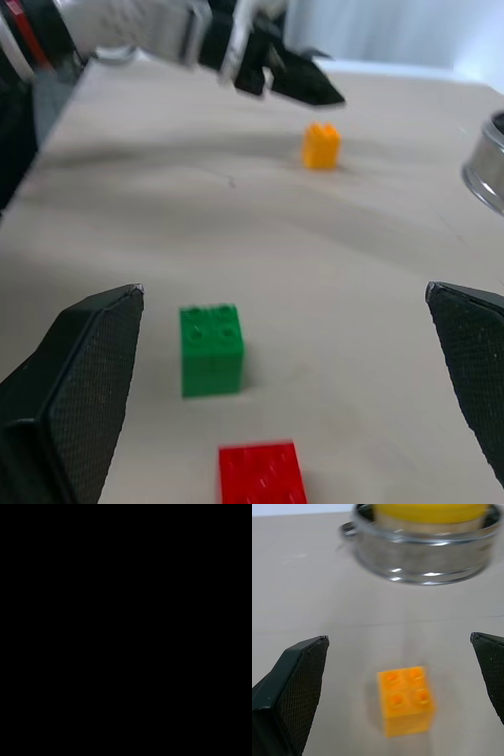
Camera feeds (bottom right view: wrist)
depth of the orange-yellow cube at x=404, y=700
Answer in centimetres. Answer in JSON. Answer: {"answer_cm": 13.0}
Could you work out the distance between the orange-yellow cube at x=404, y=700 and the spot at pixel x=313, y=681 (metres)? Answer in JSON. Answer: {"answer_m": 0.069}
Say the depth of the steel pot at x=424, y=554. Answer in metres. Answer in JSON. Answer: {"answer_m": 0.251}
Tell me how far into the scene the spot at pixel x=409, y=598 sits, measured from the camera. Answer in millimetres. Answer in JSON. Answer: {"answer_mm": 263}
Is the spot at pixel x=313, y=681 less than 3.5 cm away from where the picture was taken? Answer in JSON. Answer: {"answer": false}
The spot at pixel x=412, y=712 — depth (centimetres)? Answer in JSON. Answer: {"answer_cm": 12.5}
